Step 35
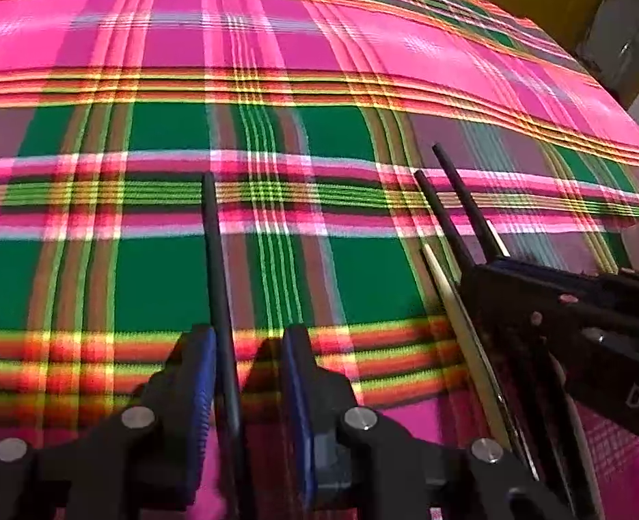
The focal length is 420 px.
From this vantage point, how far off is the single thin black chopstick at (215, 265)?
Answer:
13.9 cm
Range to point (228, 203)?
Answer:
15.4 cm
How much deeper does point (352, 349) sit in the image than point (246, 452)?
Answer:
2.8 cm
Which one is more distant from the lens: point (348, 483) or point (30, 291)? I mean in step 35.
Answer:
point (30, 291)
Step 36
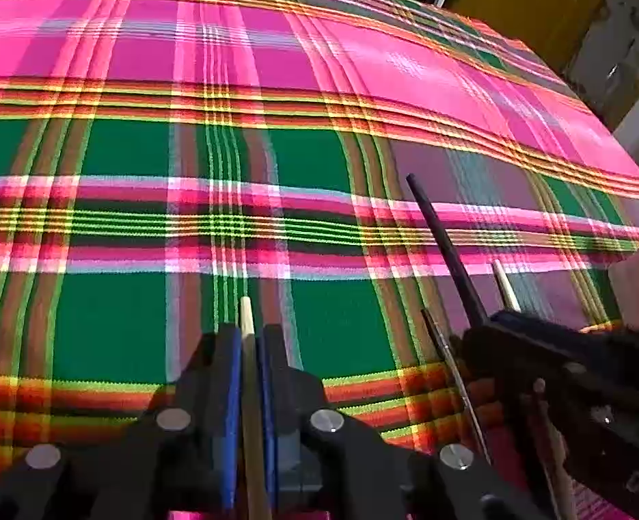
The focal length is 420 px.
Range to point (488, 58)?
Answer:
39.7 cm
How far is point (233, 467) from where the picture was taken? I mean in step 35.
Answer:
10.6 cm
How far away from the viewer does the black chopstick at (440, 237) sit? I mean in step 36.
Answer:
18.5 cm
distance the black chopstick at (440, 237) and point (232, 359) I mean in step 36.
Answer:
11.8 cm
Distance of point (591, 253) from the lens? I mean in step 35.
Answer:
21.4 cm
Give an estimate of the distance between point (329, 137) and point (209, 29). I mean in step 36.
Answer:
10.8 cm
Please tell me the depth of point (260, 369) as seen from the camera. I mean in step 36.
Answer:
10.5 cm
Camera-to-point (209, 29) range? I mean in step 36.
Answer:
21.8 cm
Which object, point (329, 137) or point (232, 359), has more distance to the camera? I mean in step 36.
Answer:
point (329, 137)
